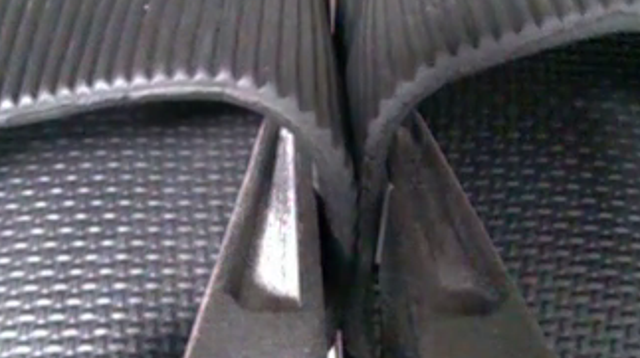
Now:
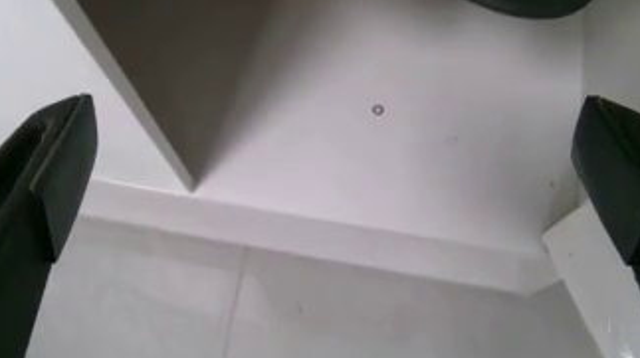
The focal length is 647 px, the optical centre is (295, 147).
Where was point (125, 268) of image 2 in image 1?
out of view
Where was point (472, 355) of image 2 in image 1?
out of view
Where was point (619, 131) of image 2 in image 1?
on the gripper
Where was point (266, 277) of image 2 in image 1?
out of view
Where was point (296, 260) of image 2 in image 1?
out of view
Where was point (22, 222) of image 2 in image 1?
on the gripper
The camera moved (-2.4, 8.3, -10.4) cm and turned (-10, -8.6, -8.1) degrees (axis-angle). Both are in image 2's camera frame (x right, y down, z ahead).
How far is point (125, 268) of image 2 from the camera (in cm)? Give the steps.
In image 1: out of view, so can't triangulate
Depth ≈ 62.1 cm
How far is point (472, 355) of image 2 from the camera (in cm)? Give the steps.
In image 1: out of view, so can't triangulate
Depth ≈ 57.8 cm
